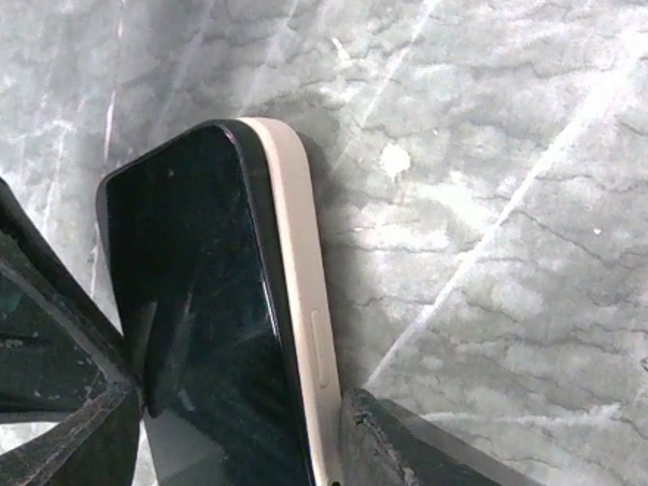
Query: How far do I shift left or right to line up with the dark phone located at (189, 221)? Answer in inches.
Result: The lateral shift required before the jaws line up with the dark phone located at (189, 221) is 0.5 in left.
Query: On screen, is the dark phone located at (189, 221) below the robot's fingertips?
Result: No.
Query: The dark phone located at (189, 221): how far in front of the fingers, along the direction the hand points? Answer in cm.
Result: To be level with the dark phone located at (189, 221), the gripper must still advance 4.0 cm.
